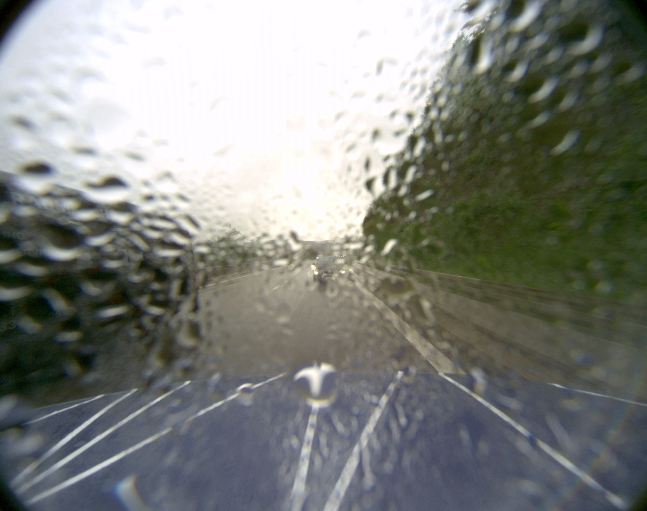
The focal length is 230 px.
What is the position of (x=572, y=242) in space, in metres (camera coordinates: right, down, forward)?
(6.33, -0.40, 5.81)

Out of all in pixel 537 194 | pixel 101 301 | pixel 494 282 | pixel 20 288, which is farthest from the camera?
pixel 537 194

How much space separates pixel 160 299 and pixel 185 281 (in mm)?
982

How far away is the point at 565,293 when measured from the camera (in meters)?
4.64

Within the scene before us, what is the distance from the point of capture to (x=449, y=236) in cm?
1029

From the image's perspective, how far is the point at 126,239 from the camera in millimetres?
3948

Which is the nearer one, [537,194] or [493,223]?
[537,194]

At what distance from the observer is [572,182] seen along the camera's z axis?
812cm

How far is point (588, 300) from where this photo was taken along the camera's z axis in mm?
4440

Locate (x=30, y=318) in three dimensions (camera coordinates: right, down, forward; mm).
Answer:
(-3227, 661, 2494)

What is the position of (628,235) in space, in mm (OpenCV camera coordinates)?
(7061, -534, 5286)

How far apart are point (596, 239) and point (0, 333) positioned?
1059 centimetres

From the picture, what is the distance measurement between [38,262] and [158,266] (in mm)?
1930

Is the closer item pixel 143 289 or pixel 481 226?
pixel 143 289

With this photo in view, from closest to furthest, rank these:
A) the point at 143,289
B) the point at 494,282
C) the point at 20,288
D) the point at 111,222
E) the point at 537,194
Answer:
the point at 20,288 → the point at 111,222 → the point at 143,289 → the point at 494,282 → the point at 537,194

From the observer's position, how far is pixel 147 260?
14.1 feet

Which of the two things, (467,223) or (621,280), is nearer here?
(621,280)

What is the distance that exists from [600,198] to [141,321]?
11.0 metres

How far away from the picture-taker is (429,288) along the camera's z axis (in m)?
6.91

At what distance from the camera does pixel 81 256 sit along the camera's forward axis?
315 centimetres

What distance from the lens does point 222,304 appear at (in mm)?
8008

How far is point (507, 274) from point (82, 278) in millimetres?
9922

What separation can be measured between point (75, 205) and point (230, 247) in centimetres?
3449
